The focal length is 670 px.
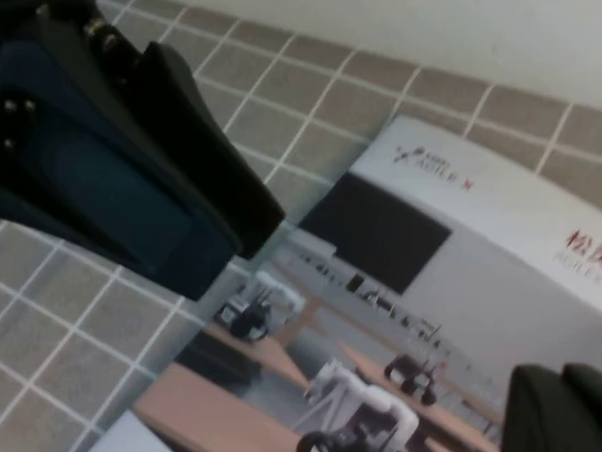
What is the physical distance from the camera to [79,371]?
1.318ft

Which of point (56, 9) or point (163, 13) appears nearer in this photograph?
point (56, 9)

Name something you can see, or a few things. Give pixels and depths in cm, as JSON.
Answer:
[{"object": "book", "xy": [480, 297], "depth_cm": 37.9}]

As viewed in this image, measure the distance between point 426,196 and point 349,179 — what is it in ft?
0.159

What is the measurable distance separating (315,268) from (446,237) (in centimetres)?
7.9

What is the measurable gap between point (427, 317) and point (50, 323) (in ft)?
0.757

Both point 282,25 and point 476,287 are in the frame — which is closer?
point 476,287

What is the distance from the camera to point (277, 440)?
34.9 cm

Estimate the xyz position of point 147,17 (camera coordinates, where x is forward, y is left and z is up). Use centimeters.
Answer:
(57.1, 12.9, 17.5)

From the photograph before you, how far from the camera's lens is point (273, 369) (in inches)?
14.57

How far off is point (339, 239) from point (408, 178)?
60 mm

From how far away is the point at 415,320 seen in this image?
0.376 m

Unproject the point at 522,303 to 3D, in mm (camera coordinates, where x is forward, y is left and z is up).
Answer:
(374, -121, -42)

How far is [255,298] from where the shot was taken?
1.296 feet

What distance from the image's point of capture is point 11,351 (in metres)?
0.416

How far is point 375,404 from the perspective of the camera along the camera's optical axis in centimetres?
35.4

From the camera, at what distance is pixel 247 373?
371mm

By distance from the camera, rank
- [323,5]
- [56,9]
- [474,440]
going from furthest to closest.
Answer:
[323,5] → [474,440] → [56,9]
